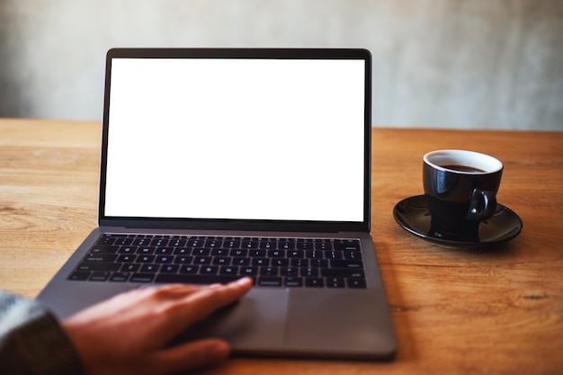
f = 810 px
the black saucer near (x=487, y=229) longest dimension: 13 cm
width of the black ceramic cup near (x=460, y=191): 9 cm
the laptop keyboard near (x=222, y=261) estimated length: 26 cm
